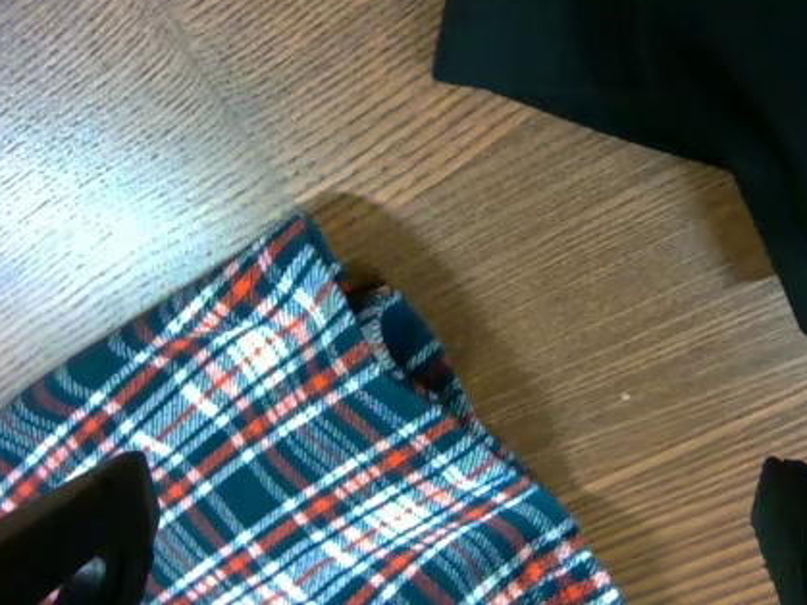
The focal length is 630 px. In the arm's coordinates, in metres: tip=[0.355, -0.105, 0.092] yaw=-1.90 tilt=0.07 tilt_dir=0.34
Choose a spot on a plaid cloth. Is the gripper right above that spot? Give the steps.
Plaid cloth: pixel (345, 492)
Spot straight below the gripper: (487, 248)
Error right in the picture ≈ -0.045 m
Error up in the picture ≈ -0.081 m
Picture right, in the arm's axes = (cos(yaw), sin(yaw)) = (cos(-1.90), sin(-1.90)) = (-0.323, -0.946)
Picture up, in the arm's axes = (-sin(yaw), cos(yaw)) = (0.946, -0.323)
Move = error right × picture right + error up × picture up = -0.045 × (-0.323, -0.946) + (-0.081) × (0.946, -0.323) = (-0.062, 0.069) m
Goal = tip + move = (0.355, -0.105) + (-0.062, 0.069) = (0.293, -0.036) m
Distance to move = √((-0.062)² + 0.069²) = 0.093 m
Lined up (within 0.02 m)? 0.093 ≥ 0.02, so no
